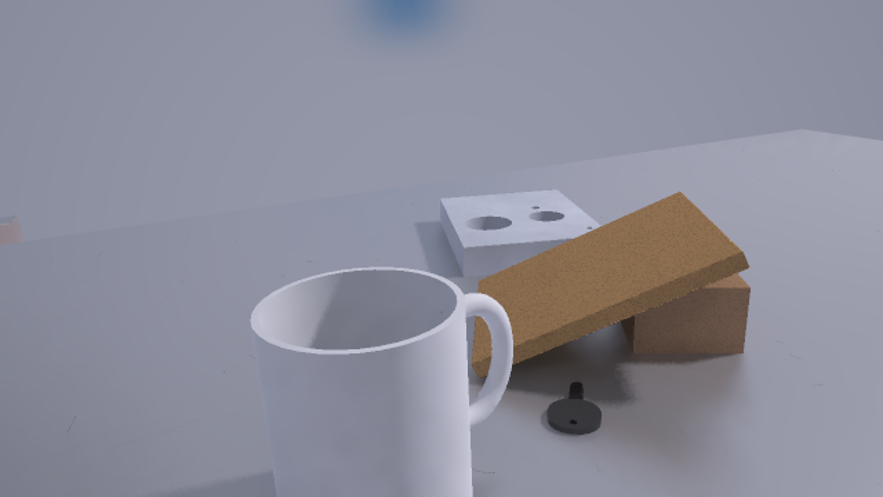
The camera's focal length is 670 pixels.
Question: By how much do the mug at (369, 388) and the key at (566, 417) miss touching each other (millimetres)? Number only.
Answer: 38

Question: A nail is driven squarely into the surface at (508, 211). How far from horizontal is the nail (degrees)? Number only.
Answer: 88

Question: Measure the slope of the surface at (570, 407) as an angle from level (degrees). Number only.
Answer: 0

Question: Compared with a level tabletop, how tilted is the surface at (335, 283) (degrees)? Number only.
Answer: 90

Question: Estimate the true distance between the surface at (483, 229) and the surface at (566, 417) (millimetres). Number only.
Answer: 295

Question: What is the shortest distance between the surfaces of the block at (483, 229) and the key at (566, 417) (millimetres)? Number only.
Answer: 180

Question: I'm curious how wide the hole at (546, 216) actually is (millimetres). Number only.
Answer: 32

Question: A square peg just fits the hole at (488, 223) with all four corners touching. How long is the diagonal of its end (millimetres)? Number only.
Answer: 42

